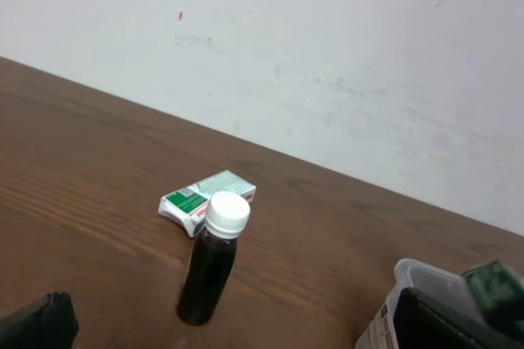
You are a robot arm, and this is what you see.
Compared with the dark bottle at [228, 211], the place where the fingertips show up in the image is lower.
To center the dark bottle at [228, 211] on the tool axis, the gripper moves 0.1 centimeters to the right and 4.4 centimeters down.
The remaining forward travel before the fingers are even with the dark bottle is 12.9 centimeters.
